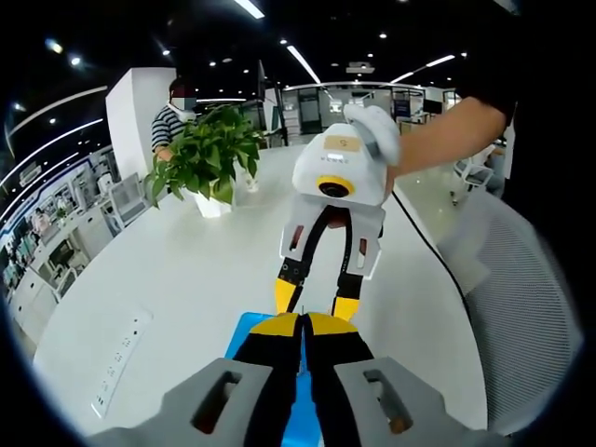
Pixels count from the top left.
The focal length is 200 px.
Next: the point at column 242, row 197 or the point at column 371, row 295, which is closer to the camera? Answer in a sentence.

The point at column 371, row 295 sits closer.

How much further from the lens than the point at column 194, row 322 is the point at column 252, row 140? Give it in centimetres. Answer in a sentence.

The point at column 252, row 140 is 24.5cm farther back.

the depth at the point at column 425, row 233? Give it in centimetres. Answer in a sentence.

I'd say 40.6cm.

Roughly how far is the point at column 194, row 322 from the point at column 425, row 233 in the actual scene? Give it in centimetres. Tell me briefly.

Roughly 52.3cm in a straight line.

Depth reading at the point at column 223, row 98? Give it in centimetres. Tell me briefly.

Approximately 446.1cm.

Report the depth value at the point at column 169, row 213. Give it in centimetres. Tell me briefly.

Estimated at 70.4cm.

